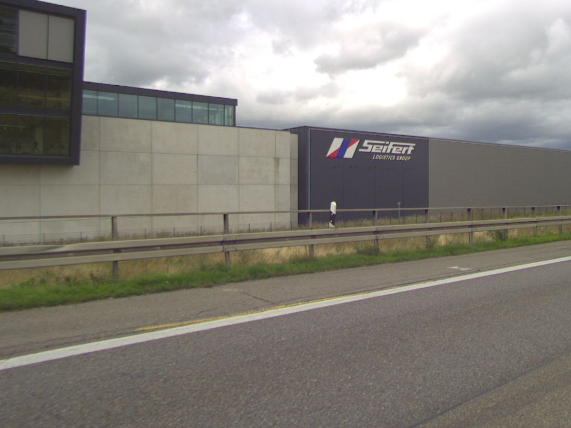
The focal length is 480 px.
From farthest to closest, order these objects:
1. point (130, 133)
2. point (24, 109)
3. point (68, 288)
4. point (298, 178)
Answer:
point (298, 178) → point (130, 133) → point (24, 109) → point (68, 288)

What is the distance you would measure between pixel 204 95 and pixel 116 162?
713 inches

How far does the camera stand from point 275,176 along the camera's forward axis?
73.5m

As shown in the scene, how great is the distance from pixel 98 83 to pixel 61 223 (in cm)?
1876

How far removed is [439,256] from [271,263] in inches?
164

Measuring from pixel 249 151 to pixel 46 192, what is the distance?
26565 mm

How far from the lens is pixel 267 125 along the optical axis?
7225cm

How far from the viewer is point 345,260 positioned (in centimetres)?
999

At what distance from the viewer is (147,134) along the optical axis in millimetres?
62830

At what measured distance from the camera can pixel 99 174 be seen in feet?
197

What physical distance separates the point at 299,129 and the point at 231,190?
54.2 ft

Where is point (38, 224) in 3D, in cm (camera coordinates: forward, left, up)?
(5711, 2775, -100)

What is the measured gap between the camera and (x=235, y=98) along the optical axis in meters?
75.3

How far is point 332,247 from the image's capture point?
11.1 m

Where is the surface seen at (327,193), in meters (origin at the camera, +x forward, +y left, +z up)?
(79.14, -7.03, 3.30)

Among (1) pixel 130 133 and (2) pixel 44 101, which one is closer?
(2) pixel 44 101

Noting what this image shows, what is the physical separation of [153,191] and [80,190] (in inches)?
335

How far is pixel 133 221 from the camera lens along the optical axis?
2466 inches

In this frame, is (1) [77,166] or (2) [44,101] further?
(1) [77,166]

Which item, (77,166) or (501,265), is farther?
(77,166)

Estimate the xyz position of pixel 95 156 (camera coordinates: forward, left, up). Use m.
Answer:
(59.76, 22.75, 6.69)

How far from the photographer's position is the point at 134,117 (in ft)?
203

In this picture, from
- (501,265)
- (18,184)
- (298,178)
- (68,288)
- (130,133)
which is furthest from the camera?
(298,178)
